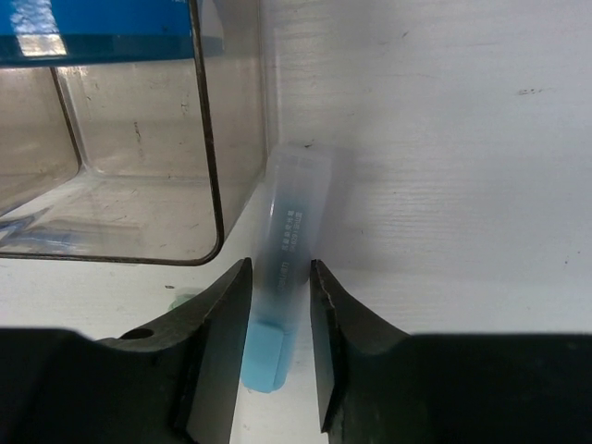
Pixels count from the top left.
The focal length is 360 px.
[request] Determine the left-right offset of the pale blue highlighter at (x=294, y=212) from the fingertips.
[reply] 0.6 cm right
[request] How far must the end effector move forward until its tips are level with the pale blue highlighter at (x=294, y=212)?
[reply] roughly 1.1 cm
